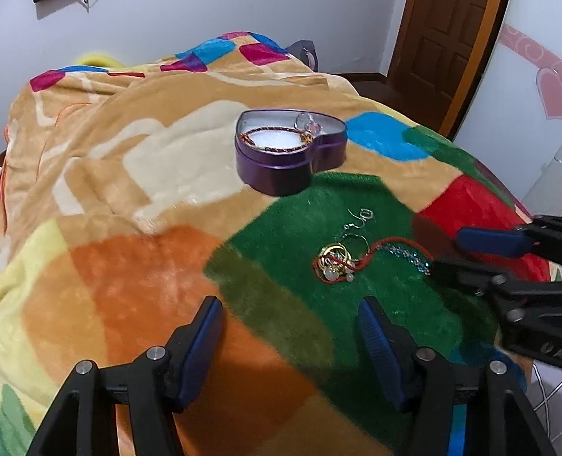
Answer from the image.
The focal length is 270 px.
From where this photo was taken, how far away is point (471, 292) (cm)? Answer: 11.0 centimeters
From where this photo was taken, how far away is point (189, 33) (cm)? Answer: 102.1 centimeters
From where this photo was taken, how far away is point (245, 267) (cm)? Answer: 15.4 centimeters
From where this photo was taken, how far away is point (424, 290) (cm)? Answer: 14.4 centimeters
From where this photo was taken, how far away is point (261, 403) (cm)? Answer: 9.2 centimeters
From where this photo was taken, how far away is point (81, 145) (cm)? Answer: 23.9 centimeters
